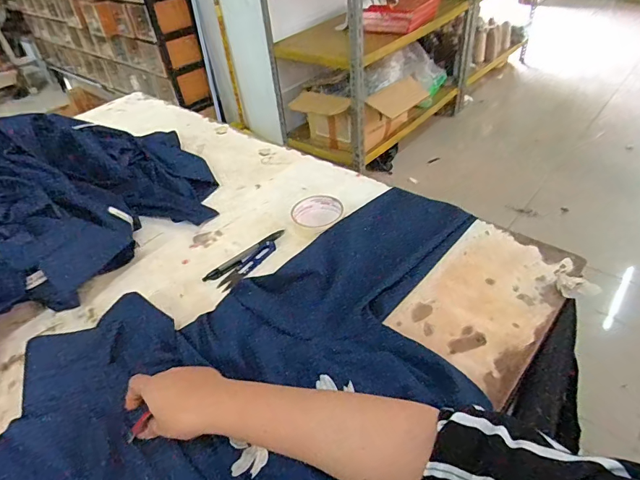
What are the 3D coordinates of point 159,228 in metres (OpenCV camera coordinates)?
(-0.267, -0.019, 0.685)

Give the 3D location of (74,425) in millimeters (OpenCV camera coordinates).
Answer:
(-252, 190, 421)

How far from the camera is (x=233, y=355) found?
1.521 ft

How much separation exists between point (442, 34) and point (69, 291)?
8.079ft

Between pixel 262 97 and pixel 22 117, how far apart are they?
59.91 inches

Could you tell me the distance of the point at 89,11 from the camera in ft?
7.217

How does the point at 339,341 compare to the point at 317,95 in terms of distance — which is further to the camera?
the point at 317,95

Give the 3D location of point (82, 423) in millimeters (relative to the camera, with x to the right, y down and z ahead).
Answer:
(-244, 189, 422)

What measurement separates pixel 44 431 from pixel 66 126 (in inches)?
19.28

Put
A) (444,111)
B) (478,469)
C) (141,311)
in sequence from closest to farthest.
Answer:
(478,469) < (141,311) < (444,111)

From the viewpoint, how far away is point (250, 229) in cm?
65.7

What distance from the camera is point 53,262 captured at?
0.551 m

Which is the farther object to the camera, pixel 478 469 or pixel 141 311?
pixel 141 311

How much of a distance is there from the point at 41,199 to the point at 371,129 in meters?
1.434

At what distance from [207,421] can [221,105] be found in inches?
87.84

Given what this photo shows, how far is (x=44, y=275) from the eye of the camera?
545 millimetres

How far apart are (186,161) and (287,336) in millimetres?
480

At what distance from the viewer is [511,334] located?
469mm

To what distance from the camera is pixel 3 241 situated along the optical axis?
532 mm

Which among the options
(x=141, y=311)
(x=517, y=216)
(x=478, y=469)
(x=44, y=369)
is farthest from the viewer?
(x=517, y=216)

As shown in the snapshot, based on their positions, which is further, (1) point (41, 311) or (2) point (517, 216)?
(2) point (517, 216)

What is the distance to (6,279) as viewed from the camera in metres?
0.526

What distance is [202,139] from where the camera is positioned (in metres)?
0.910
